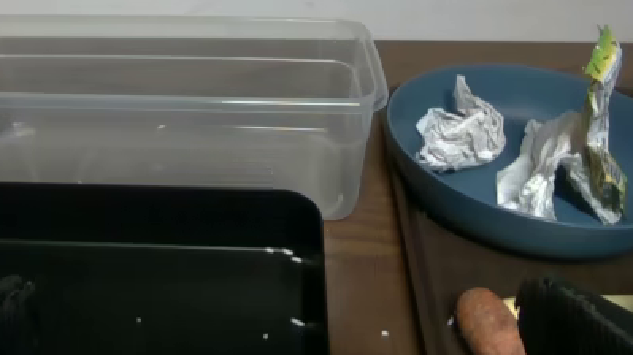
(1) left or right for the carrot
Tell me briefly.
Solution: Hmm, right.
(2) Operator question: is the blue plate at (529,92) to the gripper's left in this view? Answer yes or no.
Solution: no
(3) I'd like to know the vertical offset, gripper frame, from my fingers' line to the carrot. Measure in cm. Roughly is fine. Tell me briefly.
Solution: 13 centimetres down.
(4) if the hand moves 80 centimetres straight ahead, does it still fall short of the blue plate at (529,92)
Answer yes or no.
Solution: no
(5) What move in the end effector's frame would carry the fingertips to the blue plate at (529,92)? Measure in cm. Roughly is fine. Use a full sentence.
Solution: The gripper should go 21 centimetres right, 10 centimetres down and 33 centimetres forward.
